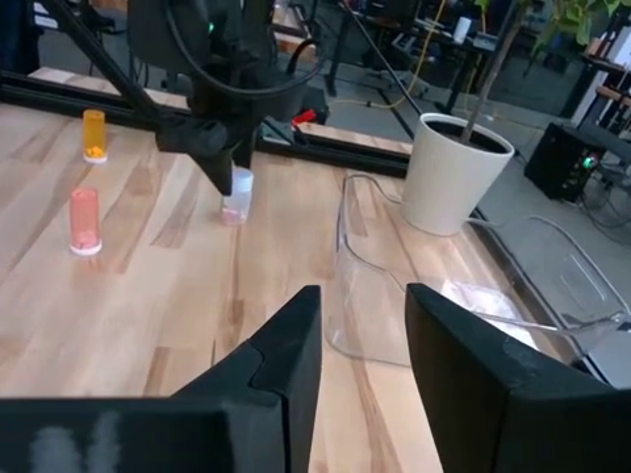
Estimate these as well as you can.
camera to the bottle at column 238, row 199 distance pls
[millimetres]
506 mm.
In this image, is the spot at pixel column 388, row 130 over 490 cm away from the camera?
No.
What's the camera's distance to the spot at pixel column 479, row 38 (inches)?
157.5 in.
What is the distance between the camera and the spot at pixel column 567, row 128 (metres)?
3.339 m.
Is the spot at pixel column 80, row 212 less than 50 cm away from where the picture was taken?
Yes.
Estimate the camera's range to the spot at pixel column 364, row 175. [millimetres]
712 mm.
